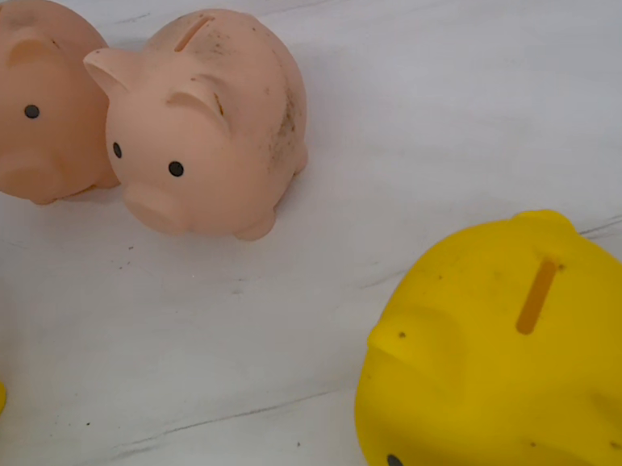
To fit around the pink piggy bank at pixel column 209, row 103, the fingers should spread 10.3 cm.
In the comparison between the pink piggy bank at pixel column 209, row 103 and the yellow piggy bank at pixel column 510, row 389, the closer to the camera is the yellow piggy bank.
